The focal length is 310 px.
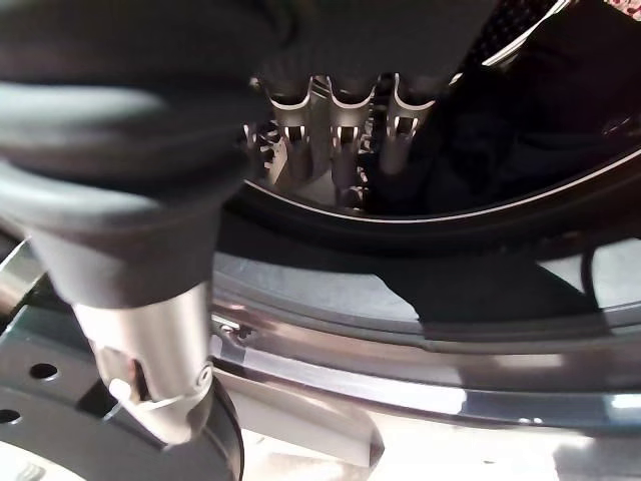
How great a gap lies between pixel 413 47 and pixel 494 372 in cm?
14.6

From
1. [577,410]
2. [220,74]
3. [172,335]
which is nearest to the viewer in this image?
[220,74]

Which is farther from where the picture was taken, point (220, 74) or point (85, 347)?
point (85, 347)

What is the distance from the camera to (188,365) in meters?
0.079

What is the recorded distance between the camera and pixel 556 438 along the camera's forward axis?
14.0cm

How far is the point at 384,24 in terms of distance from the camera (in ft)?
0.198

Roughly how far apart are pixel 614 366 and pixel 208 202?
0.563ft

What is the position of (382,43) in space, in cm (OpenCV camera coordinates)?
(1.6, -4.3, 6.4)

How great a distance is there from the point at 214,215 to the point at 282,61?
0.034m

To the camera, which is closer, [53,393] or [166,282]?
[166,282]

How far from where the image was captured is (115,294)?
6.3 cm

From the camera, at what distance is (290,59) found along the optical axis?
6.4cm

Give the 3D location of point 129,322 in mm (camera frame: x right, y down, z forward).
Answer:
(-38, 14, 68)

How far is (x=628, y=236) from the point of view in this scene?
15.5 cm

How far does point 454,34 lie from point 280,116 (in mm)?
86

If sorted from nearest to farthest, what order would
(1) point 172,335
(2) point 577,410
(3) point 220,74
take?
(3) point 220,74 < (1) point 172,335 < (2) point 577,410

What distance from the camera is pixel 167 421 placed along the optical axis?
0.084m

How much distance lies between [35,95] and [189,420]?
3.22 inches

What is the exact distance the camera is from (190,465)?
179mm

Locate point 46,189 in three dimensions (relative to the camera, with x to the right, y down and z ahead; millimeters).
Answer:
(-41, -10, 50)

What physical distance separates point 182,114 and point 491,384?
0.171 meters

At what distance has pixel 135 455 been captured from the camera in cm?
16.6

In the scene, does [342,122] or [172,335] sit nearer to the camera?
[172,335]
